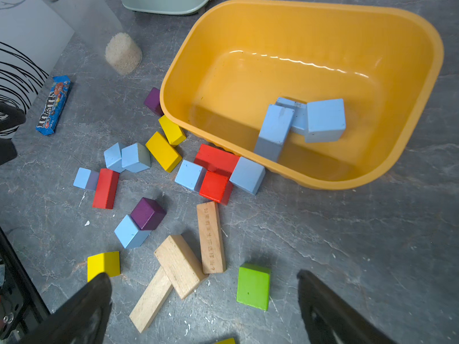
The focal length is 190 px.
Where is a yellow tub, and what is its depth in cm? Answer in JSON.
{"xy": [322, 35], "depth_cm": 21.1}
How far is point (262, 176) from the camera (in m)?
0.219
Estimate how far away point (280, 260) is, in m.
0.208
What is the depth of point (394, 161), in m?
0.142
